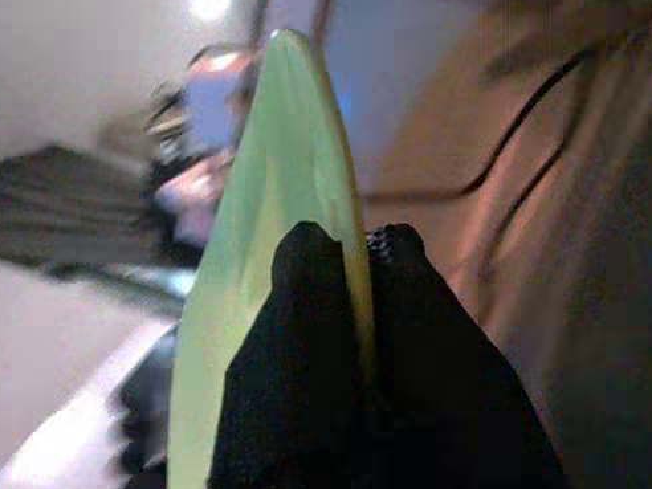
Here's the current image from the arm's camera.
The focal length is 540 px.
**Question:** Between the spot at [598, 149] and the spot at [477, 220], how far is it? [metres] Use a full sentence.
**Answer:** A straight line from the spot at [477, 220] to the spot at [598, 149] would be 0.121 metres long.

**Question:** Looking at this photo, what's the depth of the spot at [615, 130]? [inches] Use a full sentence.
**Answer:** In camera coordinates, the spot at [615, 130] has a depth of 12.0 inches.

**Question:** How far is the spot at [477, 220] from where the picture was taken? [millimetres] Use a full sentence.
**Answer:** From the viewpoint of this photo, the spot at [477, 220] is 423 millimetres away.

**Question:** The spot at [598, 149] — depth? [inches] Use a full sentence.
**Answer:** The distance from the camera to the spot at [598, 149] is 12.4 inches.

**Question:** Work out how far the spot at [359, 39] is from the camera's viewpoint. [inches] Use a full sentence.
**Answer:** From where the picture was taken, the spot at [359, 39] is about 15.0 inches away.

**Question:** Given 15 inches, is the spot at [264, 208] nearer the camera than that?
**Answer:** Yes.

